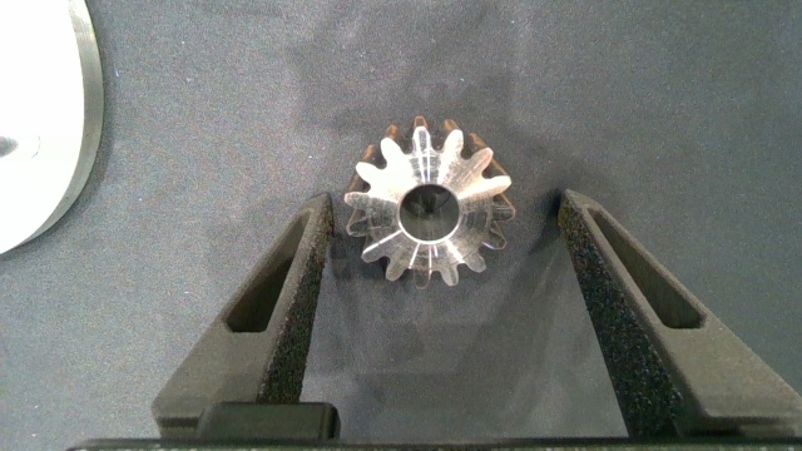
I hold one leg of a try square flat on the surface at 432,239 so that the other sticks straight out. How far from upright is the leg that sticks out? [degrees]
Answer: 21°
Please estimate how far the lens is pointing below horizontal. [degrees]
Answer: 69°
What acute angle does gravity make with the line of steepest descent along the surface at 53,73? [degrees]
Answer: 78°
